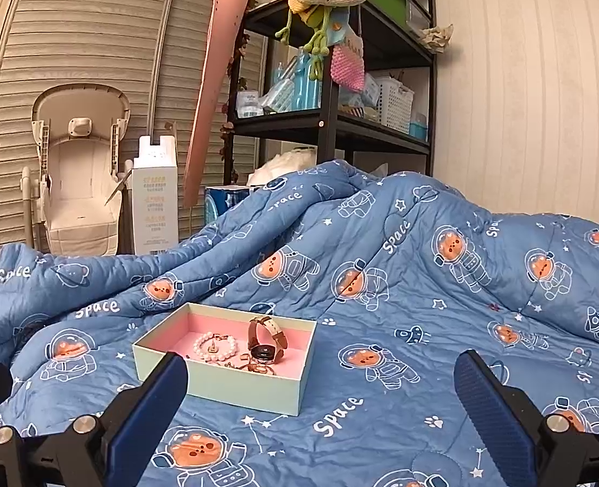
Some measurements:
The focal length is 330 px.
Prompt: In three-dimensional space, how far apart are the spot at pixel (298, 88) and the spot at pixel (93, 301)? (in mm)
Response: 875 mm

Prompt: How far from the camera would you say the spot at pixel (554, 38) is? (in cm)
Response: 92.2 cm

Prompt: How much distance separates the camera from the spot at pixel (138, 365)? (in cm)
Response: 34.6 cm

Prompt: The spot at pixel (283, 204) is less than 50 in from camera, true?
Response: Yes

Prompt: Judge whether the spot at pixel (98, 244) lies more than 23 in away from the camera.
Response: Yes

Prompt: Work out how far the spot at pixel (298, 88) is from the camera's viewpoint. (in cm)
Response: 101.4 cm

